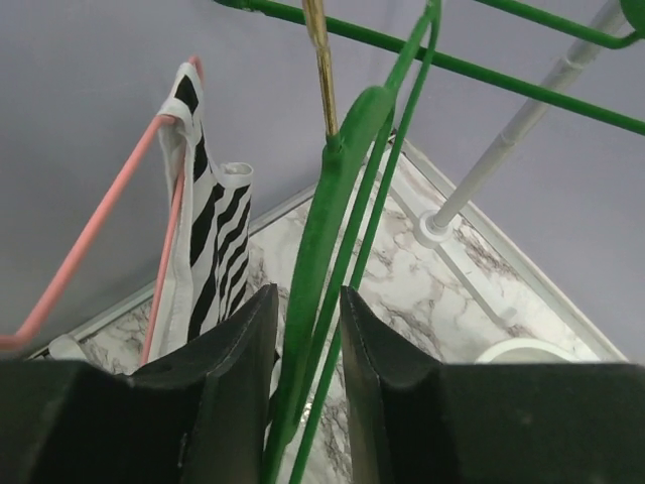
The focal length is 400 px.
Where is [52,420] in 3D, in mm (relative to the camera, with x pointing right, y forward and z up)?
(-22, 32, -14)

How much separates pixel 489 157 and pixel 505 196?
0.705ft

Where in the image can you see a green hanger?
[323,232]

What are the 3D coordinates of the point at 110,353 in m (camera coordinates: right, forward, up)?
(-0.282, 0.514, -0.140)

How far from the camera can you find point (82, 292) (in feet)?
1.607

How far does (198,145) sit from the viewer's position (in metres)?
0.246

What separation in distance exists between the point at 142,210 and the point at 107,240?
53mm

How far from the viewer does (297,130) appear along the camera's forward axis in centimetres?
53.4

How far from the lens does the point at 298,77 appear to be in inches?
17.59

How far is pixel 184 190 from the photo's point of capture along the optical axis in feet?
0.791

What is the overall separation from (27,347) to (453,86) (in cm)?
69.7

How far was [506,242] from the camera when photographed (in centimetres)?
67.2

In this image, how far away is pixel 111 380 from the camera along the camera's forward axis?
1.56 inches

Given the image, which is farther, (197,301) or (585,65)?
(585,65)

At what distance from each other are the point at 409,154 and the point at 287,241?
294 millimetres

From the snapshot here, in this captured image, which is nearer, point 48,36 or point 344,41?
point 48,36

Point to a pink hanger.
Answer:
[95, 224]

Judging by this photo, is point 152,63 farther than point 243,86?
No

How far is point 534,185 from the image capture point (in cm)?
58.2
